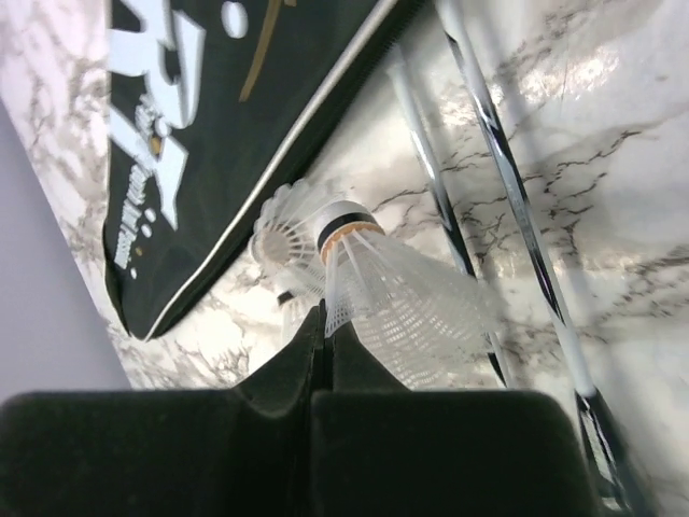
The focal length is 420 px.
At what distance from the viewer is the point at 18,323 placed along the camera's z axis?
60.2cm

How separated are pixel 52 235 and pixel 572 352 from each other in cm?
70.9

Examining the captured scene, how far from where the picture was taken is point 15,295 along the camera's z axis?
0.600 metres

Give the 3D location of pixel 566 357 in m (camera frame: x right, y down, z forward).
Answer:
(0.089, 0.039, 0.170)

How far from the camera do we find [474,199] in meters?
0.191

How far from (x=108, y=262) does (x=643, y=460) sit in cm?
49.4

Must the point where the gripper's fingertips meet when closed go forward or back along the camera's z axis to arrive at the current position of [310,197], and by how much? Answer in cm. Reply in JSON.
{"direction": "forward", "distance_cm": 8.3}

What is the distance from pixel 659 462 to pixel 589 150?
0.452ft

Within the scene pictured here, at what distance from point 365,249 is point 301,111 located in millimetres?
84

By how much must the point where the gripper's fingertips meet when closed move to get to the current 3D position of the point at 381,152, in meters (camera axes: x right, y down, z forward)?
(0.023, -0.074, 0.064)

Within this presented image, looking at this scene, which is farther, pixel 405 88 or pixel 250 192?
pixel 250 192

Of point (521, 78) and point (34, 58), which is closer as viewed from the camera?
point (521, 78)

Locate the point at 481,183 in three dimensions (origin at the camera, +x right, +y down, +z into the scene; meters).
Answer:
(0.059, -0.034, 0.186)

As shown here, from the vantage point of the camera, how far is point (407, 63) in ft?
0.609

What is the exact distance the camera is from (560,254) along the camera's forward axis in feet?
0.575

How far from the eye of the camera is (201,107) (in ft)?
0.854

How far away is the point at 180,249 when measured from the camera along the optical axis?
0.357m

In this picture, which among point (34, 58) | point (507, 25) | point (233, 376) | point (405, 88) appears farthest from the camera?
point (34, 58)

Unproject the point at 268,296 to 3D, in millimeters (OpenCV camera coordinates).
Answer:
(-61, 28, 326)

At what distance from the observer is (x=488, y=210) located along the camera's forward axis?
189mm

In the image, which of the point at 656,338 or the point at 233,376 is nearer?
the point at 656,338

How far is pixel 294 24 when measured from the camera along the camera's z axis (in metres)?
0.182

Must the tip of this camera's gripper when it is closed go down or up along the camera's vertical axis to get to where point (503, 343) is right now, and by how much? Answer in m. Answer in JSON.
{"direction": "down", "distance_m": 0.021}

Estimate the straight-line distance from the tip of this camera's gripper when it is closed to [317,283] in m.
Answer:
0.103

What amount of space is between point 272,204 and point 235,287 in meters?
0.149

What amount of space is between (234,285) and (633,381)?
0.281 m

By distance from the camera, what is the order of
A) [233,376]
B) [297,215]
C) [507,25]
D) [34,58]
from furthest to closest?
1. [34,58]
2. [233,376]
3. [297,215]
4. [507,25]
